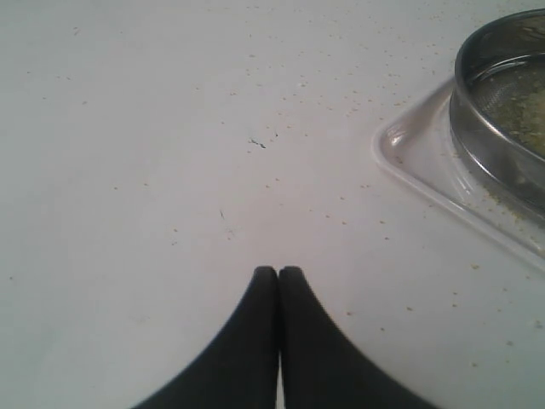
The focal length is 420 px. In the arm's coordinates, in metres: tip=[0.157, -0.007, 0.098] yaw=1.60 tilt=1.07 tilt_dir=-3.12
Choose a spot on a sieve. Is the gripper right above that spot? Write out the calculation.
Sieve: at (496, 108)
Where the gripper would land: (270, 399)
Offset right in the image ≈ 0.171 m
Offset up in the image ≈ 0.200 m
Image right, in the arm's axes = (cos(yaw), sin(yaw)) = (cos(1.60), sin(1.60)) = (-0.029, 1.000)
Image up, in the arm's axes = (-sin(yaw), cos(yaw)) = (-1.000, -0.029)
Move = offset right × image right + offset up × image up = 0.171 × (-0.029, 1.000) + 0.200 × (-1.000, -0.029) = (-0.205, 0.165) m
Goal = tip + move = (0.157, -0.007) + (-0.205, 0.165) = (-0.048, 0.158) m
Length of the move = √((-0.205)² + 0.165²) = 0.263 m
Lined up (within 0.02 m)? 0.263 ≥ 0.02, so no
